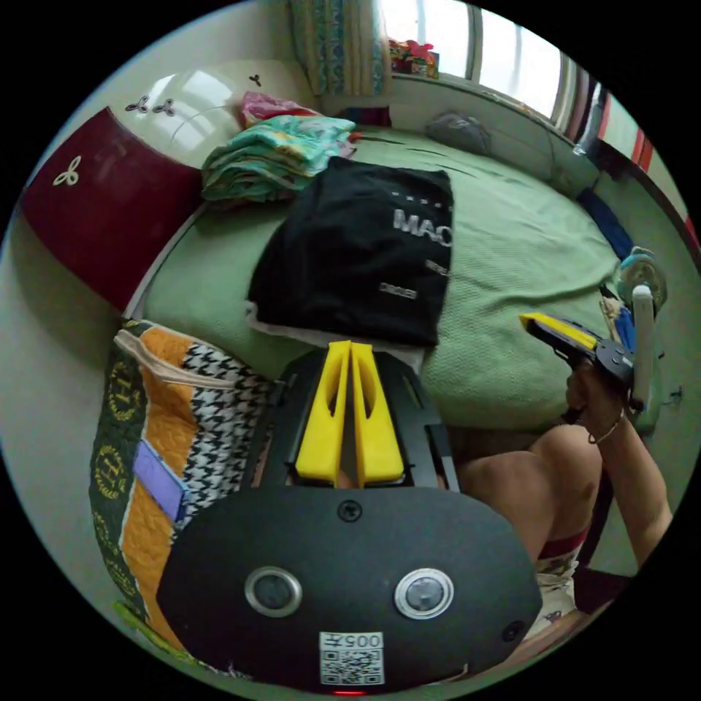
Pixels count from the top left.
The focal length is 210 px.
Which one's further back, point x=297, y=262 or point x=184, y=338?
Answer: Point x=184, y=338
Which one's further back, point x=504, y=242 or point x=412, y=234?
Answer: Point x=504, y=242
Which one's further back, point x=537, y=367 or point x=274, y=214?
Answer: Point x=274, y=214
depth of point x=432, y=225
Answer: Approximately 318 mm
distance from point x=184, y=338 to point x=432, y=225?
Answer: Approximately 556 mm
